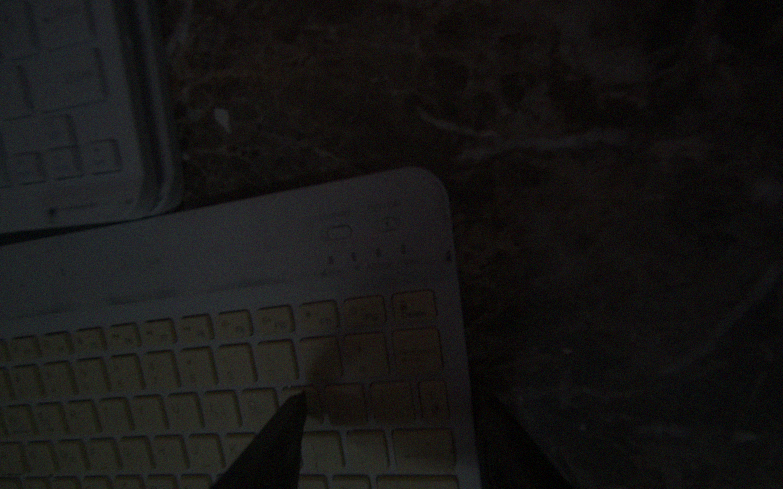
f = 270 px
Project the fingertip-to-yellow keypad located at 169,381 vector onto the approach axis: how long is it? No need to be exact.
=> 1 centimeter
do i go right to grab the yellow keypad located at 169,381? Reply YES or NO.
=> NO
